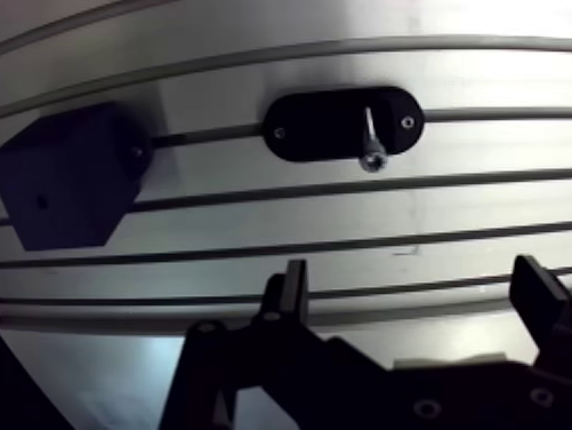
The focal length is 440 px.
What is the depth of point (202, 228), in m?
0.329
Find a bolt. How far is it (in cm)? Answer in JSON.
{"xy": [370, 143], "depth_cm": 24.4}
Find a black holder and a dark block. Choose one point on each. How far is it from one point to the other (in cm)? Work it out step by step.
Black holder: at (308, 124), depth ≈ 27.1 cm
Dark block: at (74, 160), depth ≈ 22.4 cm
Gap in the image plane ≈ 13.9 cm
Depth gap = 27.1 − 22.4 = 4.7 cm
Straight-line distance = √(gap in the image plane² + depth gap²) = √(13.9² + 4.7²) = 14.7 cm
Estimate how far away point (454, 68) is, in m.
0.263
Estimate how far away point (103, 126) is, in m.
0.256
